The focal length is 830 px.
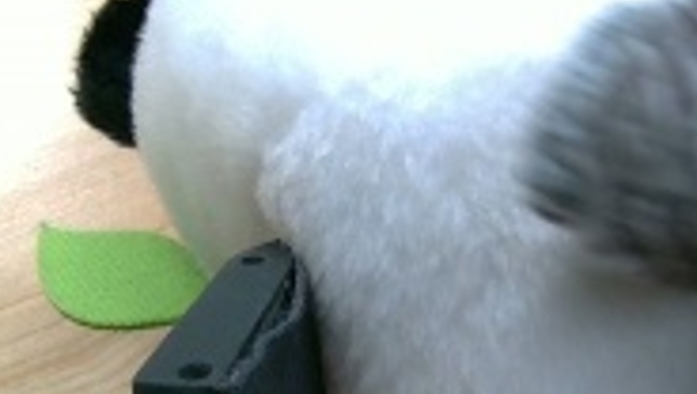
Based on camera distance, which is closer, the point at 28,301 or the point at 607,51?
the point at 607,51

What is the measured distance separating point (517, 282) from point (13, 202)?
0.149 m

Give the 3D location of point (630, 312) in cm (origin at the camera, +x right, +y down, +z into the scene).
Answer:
(2.8, 1.1, 7.8)

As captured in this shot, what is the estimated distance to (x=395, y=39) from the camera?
104 millimetres

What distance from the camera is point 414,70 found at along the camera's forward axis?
0.303 ft

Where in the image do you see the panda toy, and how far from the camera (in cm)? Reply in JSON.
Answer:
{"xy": [524, 210], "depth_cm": 7.8}

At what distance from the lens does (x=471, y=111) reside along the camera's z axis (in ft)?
0.269

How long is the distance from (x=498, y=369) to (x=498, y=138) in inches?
0.92

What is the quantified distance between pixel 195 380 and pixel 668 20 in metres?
0.060

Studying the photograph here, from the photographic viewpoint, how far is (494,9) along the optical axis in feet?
0.329

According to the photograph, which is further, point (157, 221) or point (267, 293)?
point (157, 221)

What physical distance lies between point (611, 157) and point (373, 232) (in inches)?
1.04

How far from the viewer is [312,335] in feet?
0.303

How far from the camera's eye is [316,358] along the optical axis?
0.093 meters

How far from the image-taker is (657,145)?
82 mm

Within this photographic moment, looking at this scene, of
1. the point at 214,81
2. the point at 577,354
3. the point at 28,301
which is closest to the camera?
the point at 577,354

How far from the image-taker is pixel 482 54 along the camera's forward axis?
0.096m

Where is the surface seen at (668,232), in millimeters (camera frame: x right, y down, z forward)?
(34, 4, 84)
